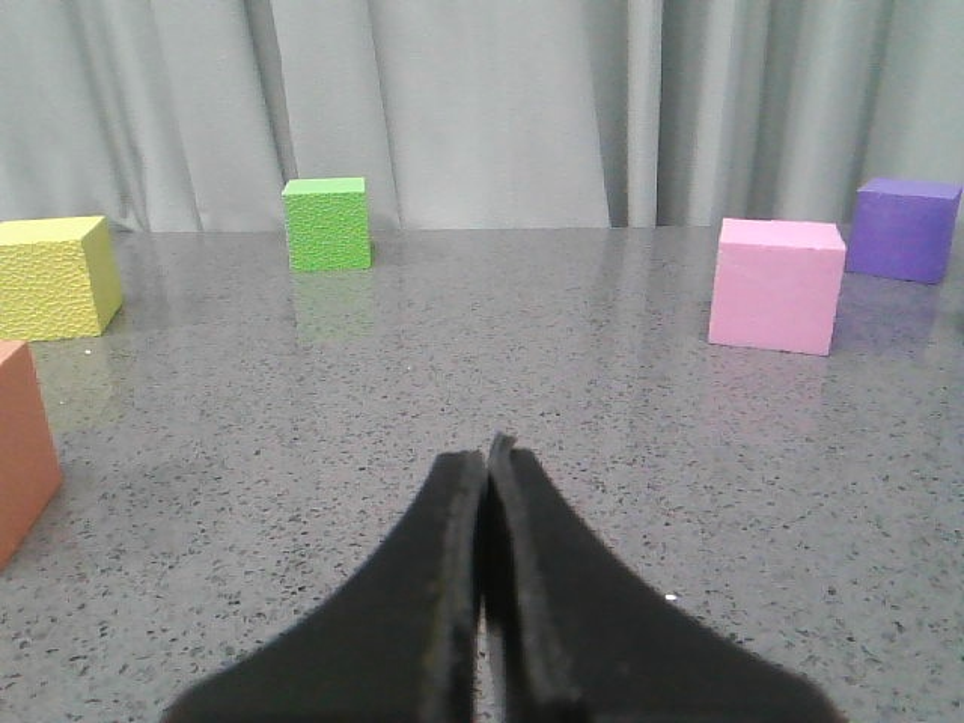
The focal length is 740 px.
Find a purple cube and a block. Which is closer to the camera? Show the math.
Purple cube: pixel (901, 234), depth ≈ 51.5 cm
Block: pixel (777, 267), depth ≈ 39.4 cm
Depths: 39.4 < 51.5
Closer to the camera: block
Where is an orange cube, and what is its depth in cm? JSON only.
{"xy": [27, 455], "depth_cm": 27.3}
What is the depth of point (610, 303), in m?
0.491
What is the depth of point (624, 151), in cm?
68.7
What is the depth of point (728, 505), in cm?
27.6
